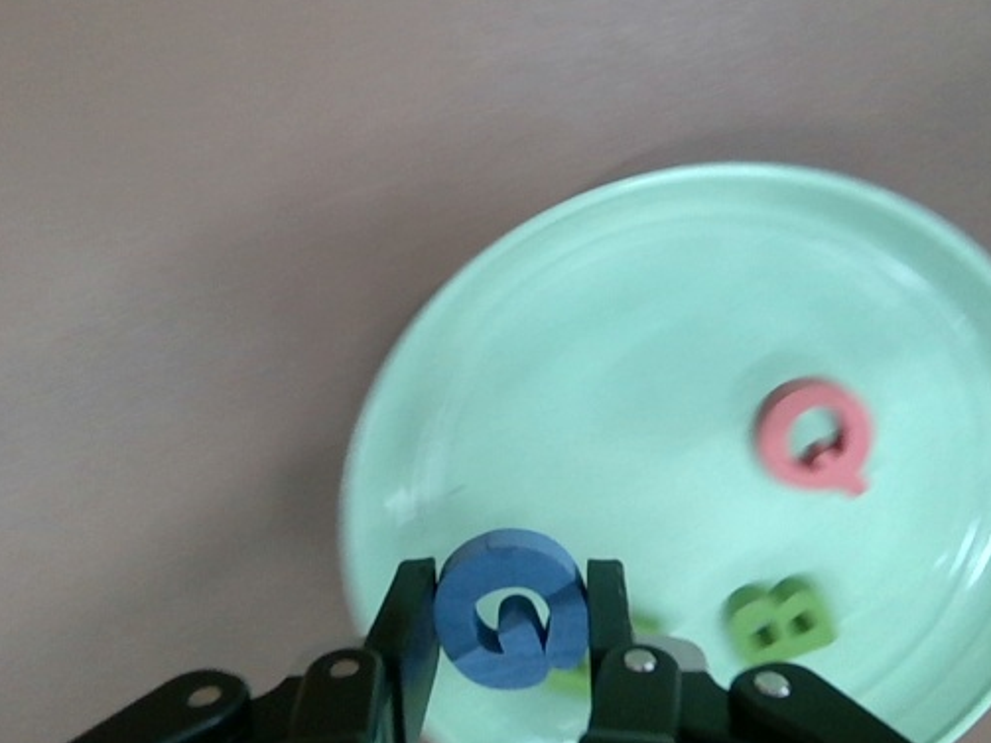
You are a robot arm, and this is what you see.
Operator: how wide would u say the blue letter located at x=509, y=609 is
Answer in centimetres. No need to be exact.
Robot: About 3 cm, judging by the image.
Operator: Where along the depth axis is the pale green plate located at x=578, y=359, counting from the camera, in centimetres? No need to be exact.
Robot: Its depth is about 22 cm.
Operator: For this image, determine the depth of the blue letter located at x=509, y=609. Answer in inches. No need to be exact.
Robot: Depth: 6 in.
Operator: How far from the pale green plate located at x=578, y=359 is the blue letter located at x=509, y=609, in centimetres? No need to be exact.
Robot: Somewhere around 9 cm.
